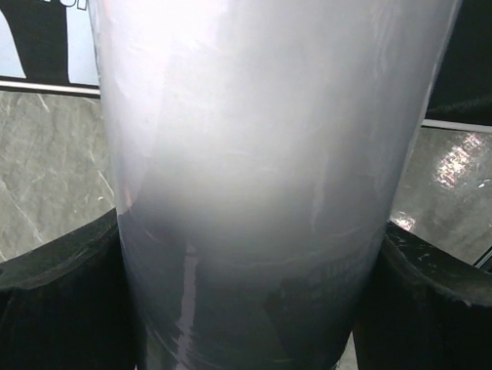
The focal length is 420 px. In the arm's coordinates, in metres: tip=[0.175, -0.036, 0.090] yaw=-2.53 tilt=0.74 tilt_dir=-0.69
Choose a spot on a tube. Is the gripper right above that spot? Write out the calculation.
Tube: at (274, 15)
Going straight down, the gripper lands at: (251, 198)
Error right in the picture ≈ 0.027 m
Error up in the picture ≈ 0.051 m
Picture right, in the arm's axes = (cos(yaw), sin(yaw)) = (cos(-2.53), sin(-2.53)) = (-0.819, -0.574)
Picture up, in the arm's axes = (-sin(yaw), cos(yaw)) = (0.574, -0.819)
Move = error right × picture right + error up × picture up = 0.027 × (-0.819, -0.574) + 0.051 × (0.574, -0.819) = (0.007, -0.057) m
Target = tip + move = (0.175, -0.036) + (0.007, -0.057) = (0.182, -0.093) m
Length of the move = √(0.007² + (-0.057)²) = 0.057 m
Lined up (within 0.02 m)? 0.057 ≥ 0.02, so no
